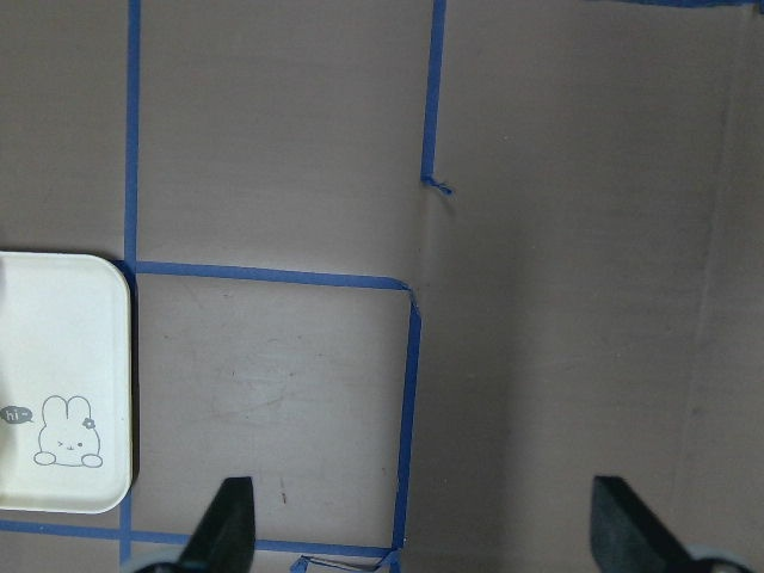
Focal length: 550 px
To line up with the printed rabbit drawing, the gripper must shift left.
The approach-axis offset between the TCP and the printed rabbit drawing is 30.6 centimeters.
